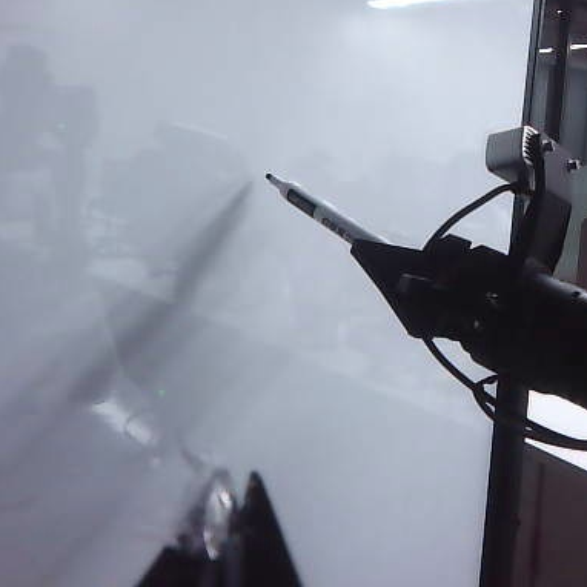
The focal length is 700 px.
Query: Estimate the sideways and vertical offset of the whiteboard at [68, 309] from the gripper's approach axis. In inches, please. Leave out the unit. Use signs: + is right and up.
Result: (-5.3, -6.8)
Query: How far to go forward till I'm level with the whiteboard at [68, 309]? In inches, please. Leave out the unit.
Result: 10.9
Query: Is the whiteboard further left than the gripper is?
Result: yes
